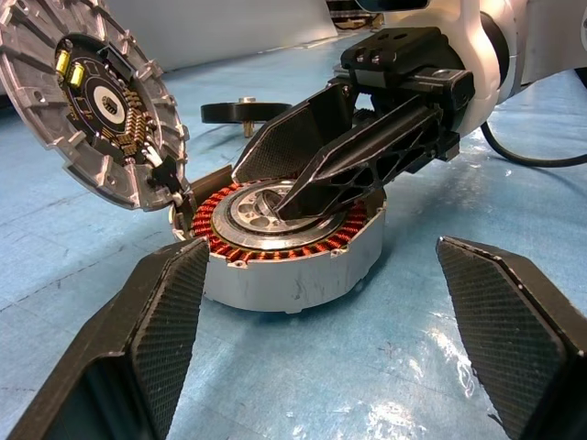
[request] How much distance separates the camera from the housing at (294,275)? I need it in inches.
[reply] 5.0
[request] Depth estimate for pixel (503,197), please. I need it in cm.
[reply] 21.9
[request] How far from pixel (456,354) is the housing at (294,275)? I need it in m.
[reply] 0.063
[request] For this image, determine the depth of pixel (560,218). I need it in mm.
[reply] 195
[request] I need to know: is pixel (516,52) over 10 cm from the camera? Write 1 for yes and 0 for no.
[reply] 1
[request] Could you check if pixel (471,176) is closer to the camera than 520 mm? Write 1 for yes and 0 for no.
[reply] 1
